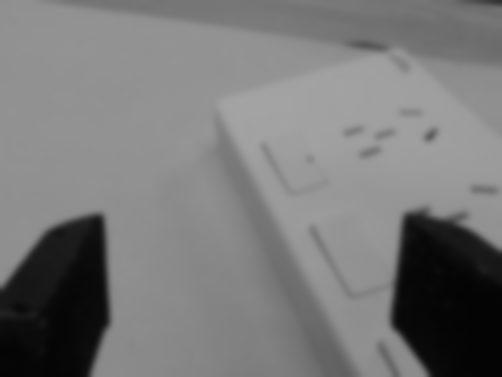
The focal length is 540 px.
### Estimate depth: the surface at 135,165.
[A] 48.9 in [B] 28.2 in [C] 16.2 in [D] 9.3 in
[D] 9.3 in

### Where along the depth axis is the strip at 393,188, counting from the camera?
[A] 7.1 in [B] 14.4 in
[A] 7.1 in

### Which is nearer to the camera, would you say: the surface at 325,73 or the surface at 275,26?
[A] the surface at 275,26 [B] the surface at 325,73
[B] the surface at 325,73

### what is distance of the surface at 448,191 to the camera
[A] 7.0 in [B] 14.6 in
[A] 7.0 in

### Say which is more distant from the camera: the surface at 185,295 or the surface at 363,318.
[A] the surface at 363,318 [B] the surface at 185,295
[B] the surface at 185,295

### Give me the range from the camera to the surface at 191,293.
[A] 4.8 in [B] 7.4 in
[B] 7.4 in

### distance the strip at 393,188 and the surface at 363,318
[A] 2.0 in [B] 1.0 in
[A] 2.0 in

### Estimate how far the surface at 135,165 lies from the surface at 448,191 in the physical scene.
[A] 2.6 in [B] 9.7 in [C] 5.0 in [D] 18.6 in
[C] 5.0 in

